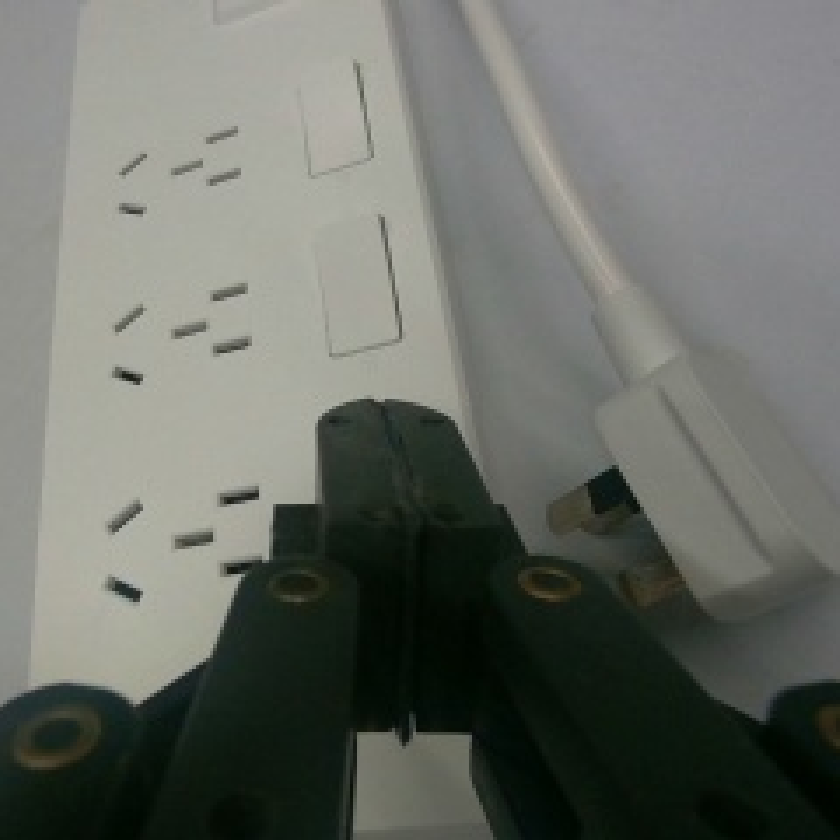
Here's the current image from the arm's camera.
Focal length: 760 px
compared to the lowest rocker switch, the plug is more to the right in this shot.
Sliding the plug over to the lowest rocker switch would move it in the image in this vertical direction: up.
